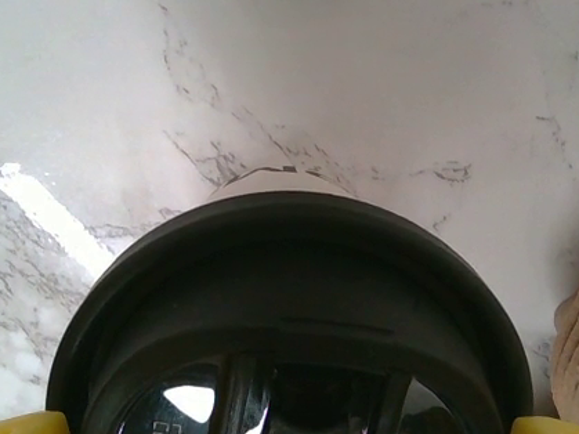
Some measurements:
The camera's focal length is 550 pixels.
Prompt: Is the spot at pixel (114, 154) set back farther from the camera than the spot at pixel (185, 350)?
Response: yes

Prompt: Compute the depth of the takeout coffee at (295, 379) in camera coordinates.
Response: 3.1 inches

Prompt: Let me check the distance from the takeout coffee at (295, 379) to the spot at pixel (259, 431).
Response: 0.4 inches

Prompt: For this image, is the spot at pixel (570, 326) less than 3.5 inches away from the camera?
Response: no

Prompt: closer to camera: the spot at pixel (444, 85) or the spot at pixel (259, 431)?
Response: the spot at pixel (259, 431)

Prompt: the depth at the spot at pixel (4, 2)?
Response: 7.0 inches

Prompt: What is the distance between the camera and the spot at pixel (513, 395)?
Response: 3.6 inches

